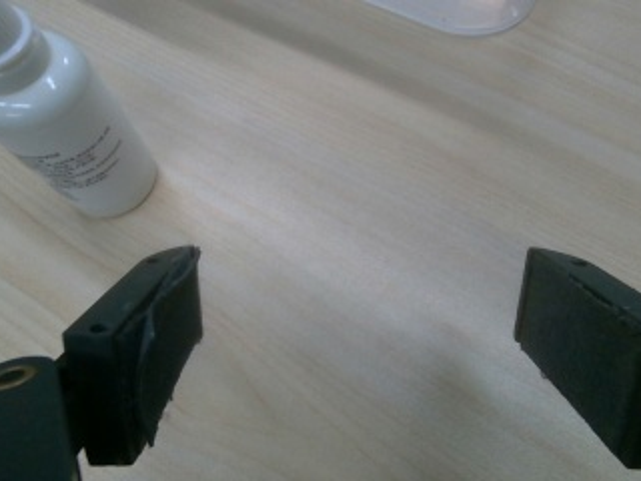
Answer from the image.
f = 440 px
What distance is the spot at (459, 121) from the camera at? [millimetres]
153 millimetres

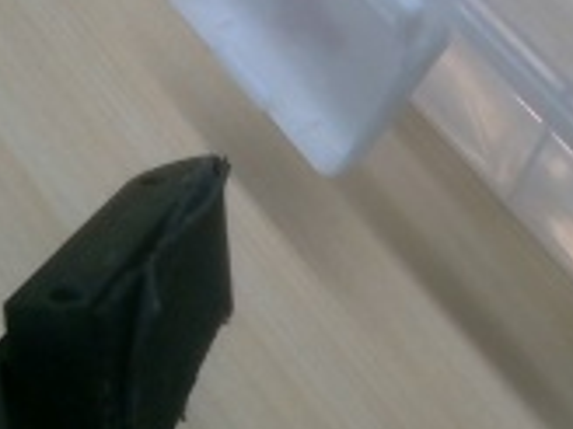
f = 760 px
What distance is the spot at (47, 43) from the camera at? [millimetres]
253 millimetres

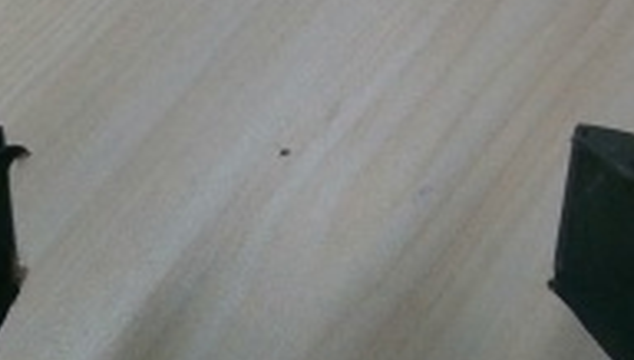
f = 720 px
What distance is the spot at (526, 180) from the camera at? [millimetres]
136 millimetres

